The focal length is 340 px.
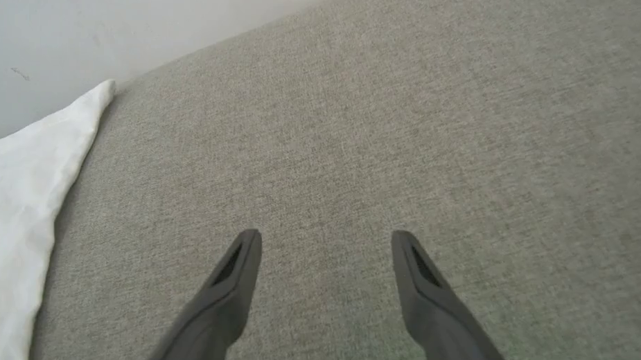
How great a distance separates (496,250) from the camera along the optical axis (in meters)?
0.12

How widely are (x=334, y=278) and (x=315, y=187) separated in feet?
0.14

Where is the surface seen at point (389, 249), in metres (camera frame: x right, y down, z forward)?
(0.025, 0.026, 0.126)

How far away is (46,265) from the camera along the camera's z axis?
169mm

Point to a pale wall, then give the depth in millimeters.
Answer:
[23,10], 338 millimeters

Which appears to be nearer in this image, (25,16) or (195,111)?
(195,111)

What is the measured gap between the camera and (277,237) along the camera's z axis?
142mm

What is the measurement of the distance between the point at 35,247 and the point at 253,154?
123 mm

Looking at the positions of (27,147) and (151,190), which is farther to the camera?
(27,147)

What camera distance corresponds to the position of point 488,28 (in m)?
0.18

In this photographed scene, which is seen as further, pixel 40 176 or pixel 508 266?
pixel 40 176

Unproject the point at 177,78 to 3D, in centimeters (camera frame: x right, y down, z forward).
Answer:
(-10.5, -7.4, 25.6)

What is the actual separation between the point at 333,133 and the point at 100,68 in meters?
0.36

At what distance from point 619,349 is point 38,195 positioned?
283mm

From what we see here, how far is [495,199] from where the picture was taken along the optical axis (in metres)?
0.13

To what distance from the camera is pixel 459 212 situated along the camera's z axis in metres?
0.13

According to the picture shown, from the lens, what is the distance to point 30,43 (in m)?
0.36

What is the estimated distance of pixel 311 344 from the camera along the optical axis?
115mm
